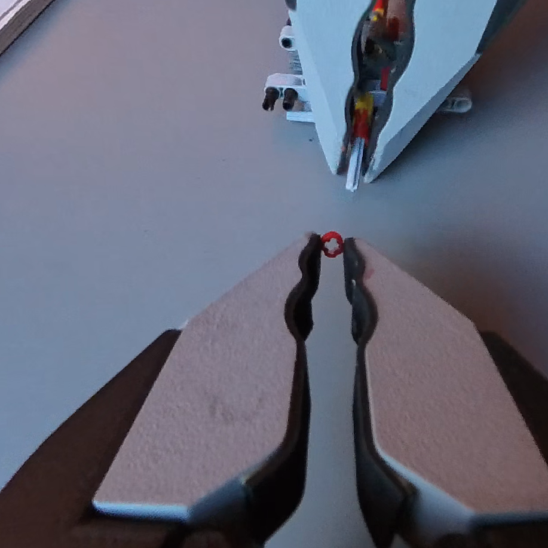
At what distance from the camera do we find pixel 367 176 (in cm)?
19.3

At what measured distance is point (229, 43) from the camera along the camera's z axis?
0.245 metres

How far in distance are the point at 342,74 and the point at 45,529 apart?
15.1cm

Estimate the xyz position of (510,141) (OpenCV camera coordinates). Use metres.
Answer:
(0.105, -0.059, 0.202)

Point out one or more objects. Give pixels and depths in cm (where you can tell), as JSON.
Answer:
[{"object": "grey table", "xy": [72, 208], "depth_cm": 21.0}, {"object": "small red bush", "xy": [330, 245]}, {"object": "axle", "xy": [354, 174], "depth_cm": 18.9}]

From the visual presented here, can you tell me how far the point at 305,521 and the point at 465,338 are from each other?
9.1 centimetres

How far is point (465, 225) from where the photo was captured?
0.187 metres

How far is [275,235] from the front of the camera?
195 millimetres

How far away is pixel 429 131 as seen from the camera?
0.685 feet

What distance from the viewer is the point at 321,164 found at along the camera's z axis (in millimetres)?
207

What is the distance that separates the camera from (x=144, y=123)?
0.744 feet

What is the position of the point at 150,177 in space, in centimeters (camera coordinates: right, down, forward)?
(-5.0, -4.1, 21.3)

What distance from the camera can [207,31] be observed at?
250mm

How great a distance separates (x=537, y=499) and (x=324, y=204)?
0.151 m
